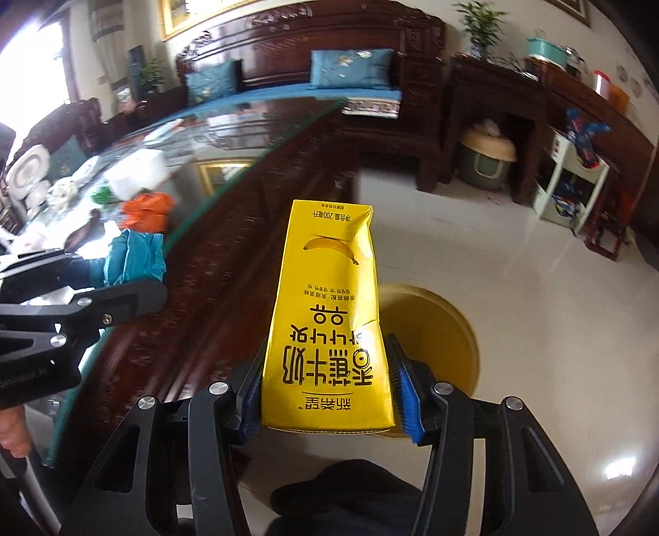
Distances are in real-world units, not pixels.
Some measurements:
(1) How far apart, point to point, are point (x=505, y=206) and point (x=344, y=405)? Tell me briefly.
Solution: About 143.6cm, straight-line.
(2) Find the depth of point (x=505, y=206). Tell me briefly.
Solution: Close to 107.5cm.
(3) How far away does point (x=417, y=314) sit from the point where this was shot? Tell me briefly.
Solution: 48.9cm, roughly.
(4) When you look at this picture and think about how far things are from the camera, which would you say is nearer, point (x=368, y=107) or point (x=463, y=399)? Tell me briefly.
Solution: It looks like point (x=463, y=399) is nearer.
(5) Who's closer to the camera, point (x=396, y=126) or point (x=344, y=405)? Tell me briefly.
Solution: That's point (x=344, y=405).
